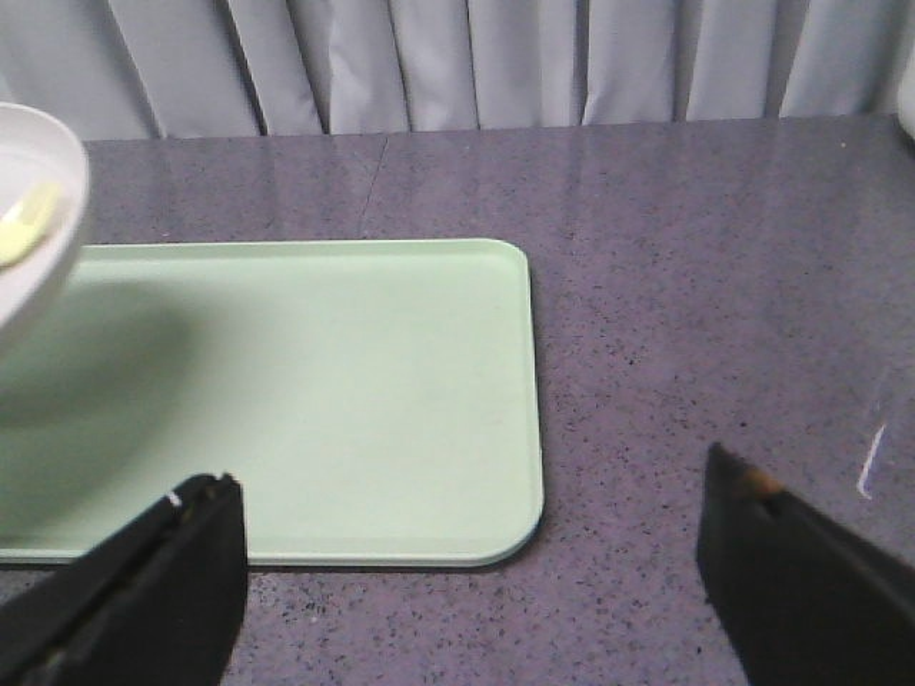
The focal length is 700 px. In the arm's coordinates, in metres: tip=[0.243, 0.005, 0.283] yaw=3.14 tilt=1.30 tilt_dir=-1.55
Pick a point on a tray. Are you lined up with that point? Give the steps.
Tray: pixel (345, 375)
Spot straight below the gripper: below the image
Offset right in the image ~ -0.081 m
Offset up in the image ~ 0.237 m
Image right, in the arm's axes = (cos(yaw), sin(yaw)) = (cos(3.14), sin(3.14)) = (-1.000, 0.002)
Image up, in the arm's axes = (-sin(yaw), cos(yaw)) = (-0.002, -1.000)
Move = offset right * image right + offset up * image up = -0.081 * (-1.000, 0.002) + 0.237 * (-0.002, -1.000) = (0.081, -0.237) m
Target = tip + move = (0.243, 0.005) + (0.081, -0.237) = (0.324, -0.232) m
Length of the move = sqrt(0.081**2 + (-0.237)**2) = 0.250 m
Lined up (within 0.02 m)? 0.250 >= 0.02, so no
